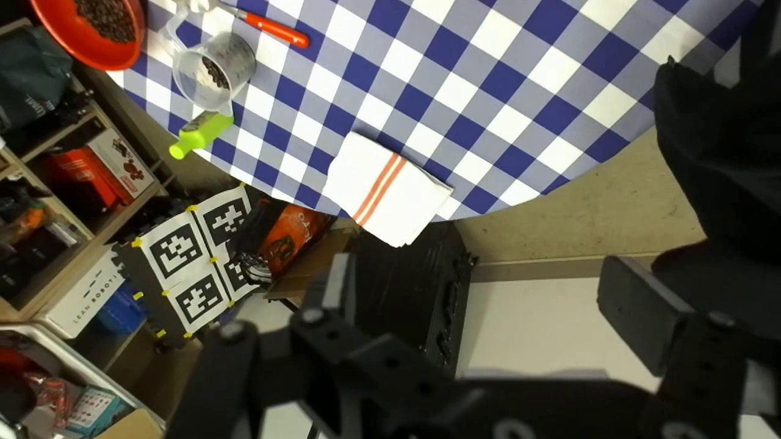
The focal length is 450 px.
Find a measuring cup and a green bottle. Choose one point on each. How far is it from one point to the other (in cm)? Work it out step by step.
Measuring cup: at (199, 60), depth ≈ 58.8 cm
Green bottle: at (199, 133), depth ≈ 63.6 cm
Offset across the image ≈ 8.9 cm
Depth offset = 63.6 − 58.8 = 4.8 cm
Distance = √(offset across the image² + depth offset²) = √(8.9² + 4.8²) = 10.1 cm
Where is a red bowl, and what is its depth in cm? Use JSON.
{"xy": [107, 55], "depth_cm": 65.0}
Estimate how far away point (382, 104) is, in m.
0.618
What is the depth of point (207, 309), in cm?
191.4
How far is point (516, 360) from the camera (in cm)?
144.3
